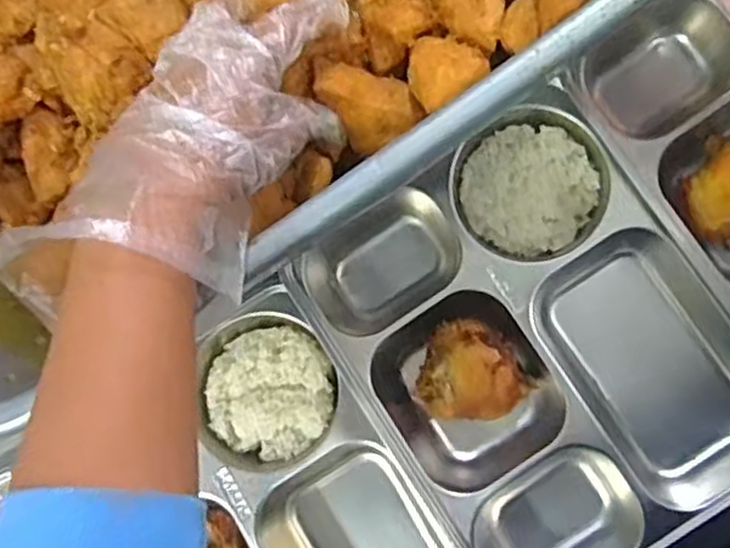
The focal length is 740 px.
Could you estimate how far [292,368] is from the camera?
18.93 inches

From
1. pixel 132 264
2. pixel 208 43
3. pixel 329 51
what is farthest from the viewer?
pixel 329 51

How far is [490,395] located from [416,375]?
53 mm

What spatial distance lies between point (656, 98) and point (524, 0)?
120mm

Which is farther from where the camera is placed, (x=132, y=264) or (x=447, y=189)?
(x=447, y=189)

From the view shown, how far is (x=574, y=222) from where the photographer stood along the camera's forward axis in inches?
18.45

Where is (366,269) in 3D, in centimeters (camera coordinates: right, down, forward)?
(0.2, -0.3, 50.7)

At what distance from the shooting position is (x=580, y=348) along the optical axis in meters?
0.484

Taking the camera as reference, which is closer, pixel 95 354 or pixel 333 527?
pixel 95 354

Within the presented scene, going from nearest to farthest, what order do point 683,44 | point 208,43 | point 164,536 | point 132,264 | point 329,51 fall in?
point 164,536, point 132,264, point 208,43, point 329,51, point 683,44

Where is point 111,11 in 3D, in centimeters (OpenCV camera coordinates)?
(-16.1, -16.8, 48.6)

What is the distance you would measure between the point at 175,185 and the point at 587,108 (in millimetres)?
254

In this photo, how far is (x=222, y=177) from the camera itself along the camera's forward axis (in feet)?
1.148

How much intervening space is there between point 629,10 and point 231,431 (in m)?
0.344

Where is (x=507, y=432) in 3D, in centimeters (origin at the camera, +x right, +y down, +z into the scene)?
(9.4, 10.3, 48.2)

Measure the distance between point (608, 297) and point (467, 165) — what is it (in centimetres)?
12.8

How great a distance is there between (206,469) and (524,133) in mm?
290

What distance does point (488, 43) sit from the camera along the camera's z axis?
42.1 cm

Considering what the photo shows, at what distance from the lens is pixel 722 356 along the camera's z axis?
0.458 metres

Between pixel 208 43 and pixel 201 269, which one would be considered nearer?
pixel 201 269

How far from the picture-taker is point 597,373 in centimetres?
48.1

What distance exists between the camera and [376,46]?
44.5 centimetres

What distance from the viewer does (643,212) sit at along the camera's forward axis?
17.20 inches
